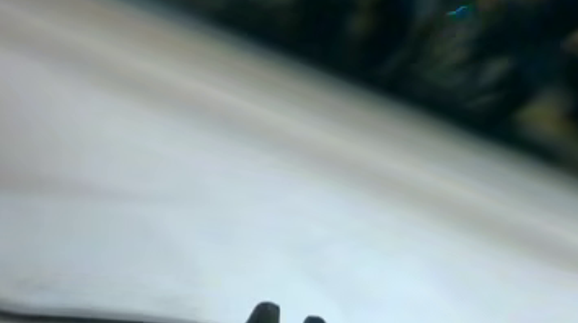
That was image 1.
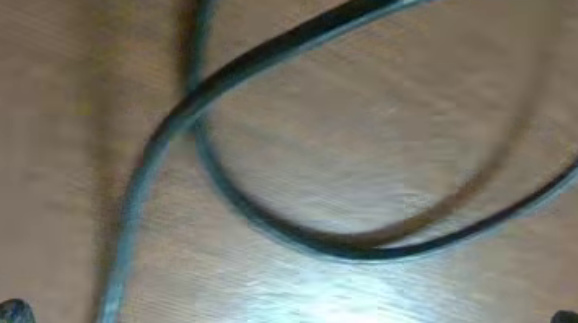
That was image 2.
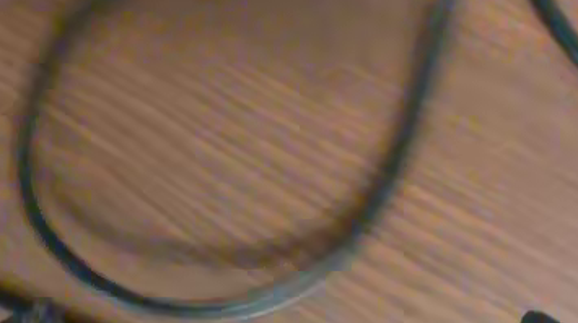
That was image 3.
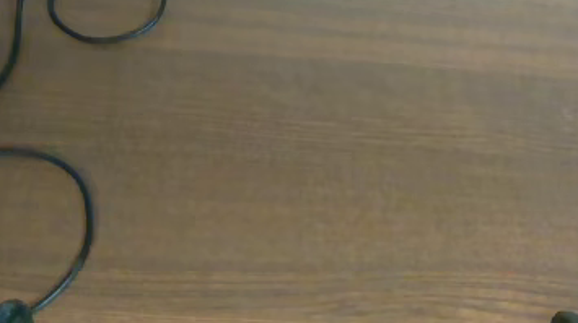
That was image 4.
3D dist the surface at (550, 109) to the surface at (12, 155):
55.5 cm
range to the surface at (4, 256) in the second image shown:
16.5 cm
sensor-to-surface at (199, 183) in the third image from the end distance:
17.5 cm
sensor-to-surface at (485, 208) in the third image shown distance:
16.4 cm
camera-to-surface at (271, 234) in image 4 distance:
48.3 cm
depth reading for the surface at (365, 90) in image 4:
56.6 cm
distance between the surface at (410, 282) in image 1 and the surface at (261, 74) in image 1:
19.1 cm
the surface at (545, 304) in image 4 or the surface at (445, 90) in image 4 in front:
The surface at (545, 304) in image 4
